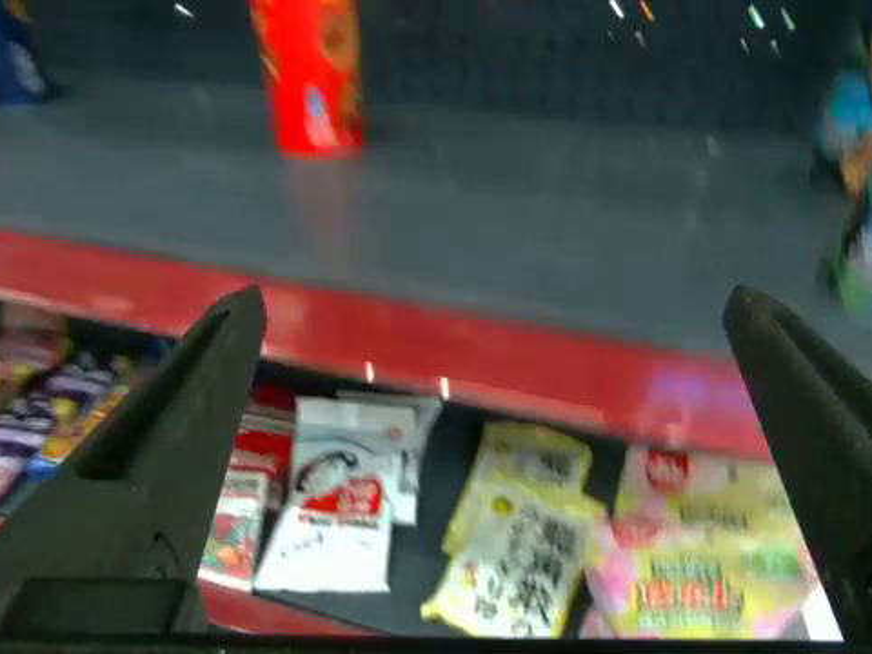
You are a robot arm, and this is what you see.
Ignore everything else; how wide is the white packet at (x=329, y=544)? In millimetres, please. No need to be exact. ~118 mm
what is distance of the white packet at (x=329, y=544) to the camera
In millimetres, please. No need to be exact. ~610 mm
